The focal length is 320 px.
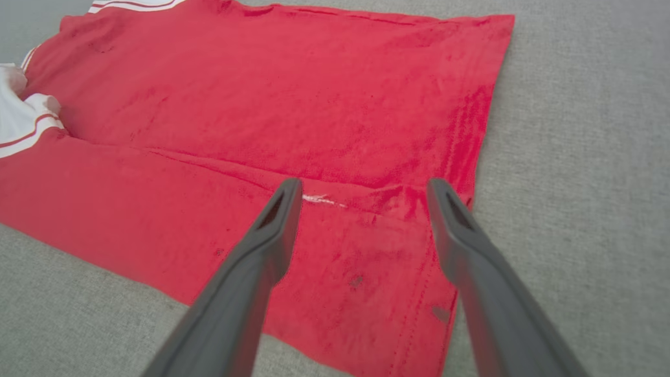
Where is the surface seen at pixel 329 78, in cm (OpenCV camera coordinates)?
(-0.5, -8.0, 22.4)

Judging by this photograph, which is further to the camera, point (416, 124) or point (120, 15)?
point (120, 15)

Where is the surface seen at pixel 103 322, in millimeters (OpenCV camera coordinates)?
(-126, 73, 182)

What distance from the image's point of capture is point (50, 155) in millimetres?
232

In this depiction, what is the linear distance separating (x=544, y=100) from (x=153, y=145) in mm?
262

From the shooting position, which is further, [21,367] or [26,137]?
[26,137]

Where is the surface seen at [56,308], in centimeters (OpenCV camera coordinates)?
(-16.2, 6.9, 19.3)

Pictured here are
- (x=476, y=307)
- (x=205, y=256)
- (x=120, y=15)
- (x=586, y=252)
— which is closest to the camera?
(x=476, y=307)

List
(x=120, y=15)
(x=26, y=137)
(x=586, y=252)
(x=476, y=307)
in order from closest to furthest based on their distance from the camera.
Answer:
(x=476, y=307)
(x=586, y=252)
(x=26, y=137)
(x=120, y=15)

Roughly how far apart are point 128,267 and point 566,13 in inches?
13.59

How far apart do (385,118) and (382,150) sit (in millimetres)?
25

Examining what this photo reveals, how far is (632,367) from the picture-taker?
0.118m

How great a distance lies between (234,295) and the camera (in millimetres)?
70

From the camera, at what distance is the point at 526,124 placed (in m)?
0.174

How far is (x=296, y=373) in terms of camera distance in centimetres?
14.8

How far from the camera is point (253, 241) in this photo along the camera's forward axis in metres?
0.083

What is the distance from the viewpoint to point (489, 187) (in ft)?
0.532

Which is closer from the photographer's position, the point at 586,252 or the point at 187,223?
the point at 586,252

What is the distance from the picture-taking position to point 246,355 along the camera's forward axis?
0.068 meters

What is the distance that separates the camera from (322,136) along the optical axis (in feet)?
0.651

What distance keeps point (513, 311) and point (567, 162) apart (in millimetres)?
138

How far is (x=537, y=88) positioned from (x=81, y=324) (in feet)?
0.993

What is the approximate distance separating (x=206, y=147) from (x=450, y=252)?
0.600 feet
